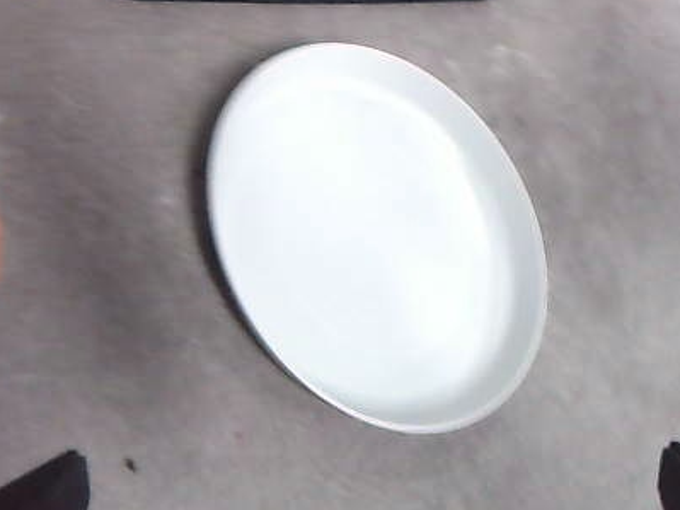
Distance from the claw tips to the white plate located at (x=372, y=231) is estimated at 252 mm.
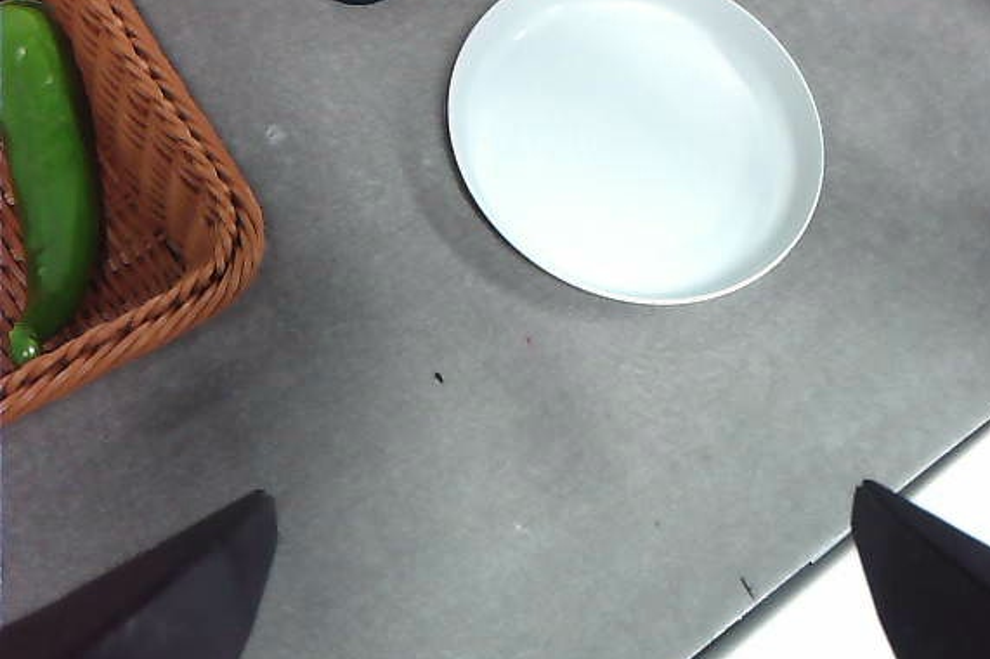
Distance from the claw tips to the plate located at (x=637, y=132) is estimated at 302 mm.
